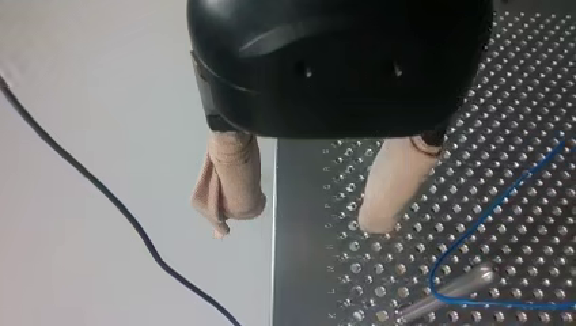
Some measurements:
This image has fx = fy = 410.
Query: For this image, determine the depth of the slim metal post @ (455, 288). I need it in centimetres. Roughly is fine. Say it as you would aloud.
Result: Twenty-four centimetres
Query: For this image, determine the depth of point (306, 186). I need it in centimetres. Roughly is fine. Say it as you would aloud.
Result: Forty centimetres
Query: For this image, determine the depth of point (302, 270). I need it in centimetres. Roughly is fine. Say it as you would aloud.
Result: Thirty-six centimetres
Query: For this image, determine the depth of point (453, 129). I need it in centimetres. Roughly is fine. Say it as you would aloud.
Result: Forty-four centimetres
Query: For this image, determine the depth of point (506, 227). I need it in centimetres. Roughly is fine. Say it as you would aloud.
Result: Thirty-nine centimetres
